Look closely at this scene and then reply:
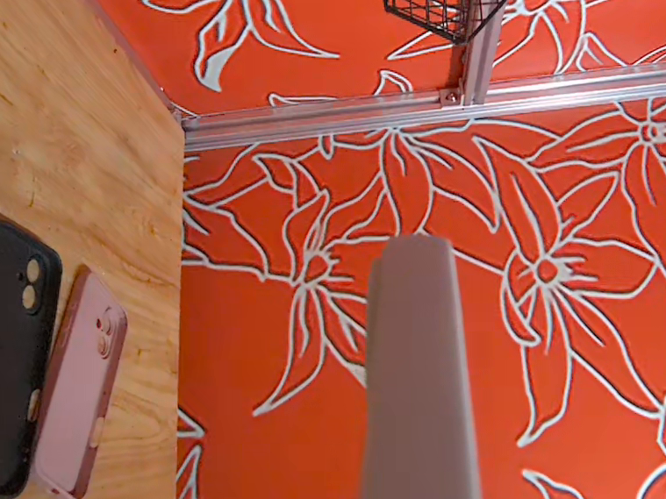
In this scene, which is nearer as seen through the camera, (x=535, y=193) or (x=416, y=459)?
(x=416, y=459)

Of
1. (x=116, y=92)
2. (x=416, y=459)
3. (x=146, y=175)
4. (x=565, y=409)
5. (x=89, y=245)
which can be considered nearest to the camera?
(x=416, y=459)

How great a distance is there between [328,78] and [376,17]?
13.0 centimetres

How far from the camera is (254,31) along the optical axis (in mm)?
666

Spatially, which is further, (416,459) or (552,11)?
(552,11)

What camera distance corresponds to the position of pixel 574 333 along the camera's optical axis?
28.43 inches

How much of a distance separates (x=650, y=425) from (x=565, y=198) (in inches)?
10.99

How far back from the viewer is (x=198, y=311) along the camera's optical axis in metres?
0.797

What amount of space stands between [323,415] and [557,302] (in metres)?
0.321

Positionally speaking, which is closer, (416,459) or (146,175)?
(416,459)

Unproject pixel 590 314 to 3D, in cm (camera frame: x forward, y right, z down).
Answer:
(72.4, 32.8, 7.5)

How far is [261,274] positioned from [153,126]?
226 millimetres

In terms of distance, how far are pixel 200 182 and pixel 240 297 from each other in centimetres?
16.6

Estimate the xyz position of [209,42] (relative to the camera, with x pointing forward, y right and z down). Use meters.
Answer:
(0.679, -0.139, -0.225)

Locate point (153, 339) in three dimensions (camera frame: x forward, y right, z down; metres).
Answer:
(0.635, -0.178, 0.082)

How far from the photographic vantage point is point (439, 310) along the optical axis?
0.264ft

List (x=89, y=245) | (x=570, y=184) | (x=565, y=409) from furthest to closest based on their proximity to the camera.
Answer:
1. (x=570, y=184)
2. (x=565, y=409)
3. (x=89, y=245)

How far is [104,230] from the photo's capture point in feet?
1.792

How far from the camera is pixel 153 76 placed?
0.730 m

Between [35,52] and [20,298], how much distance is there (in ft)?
0.575

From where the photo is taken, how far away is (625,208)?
752 millimetres

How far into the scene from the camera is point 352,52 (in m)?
0.710

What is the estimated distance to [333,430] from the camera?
737 mm
